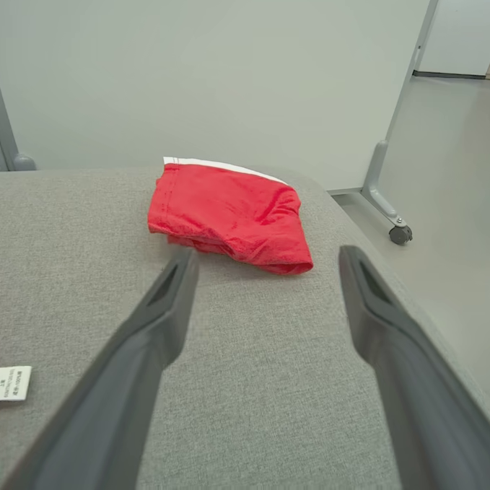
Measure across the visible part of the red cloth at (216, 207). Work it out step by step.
Real size ≈ 15.3 cm
Opposite edges: (155, 189), (303, 233)
Size in the image = √((303 - 155)² + (233 - 189)²) = 154 px
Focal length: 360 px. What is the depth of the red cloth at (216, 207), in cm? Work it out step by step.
Distance from the camera = focal length × real size / size in the image = 360 × 15.3 / 154 = 35.8 cm
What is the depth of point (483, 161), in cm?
173.5
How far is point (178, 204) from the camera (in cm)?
33.6
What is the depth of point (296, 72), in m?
0.81
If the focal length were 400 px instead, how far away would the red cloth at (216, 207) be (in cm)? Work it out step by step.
Distance from the camera = focal length × real size / size in the image = 400 × 15.3 / 154 = 39.7 cm
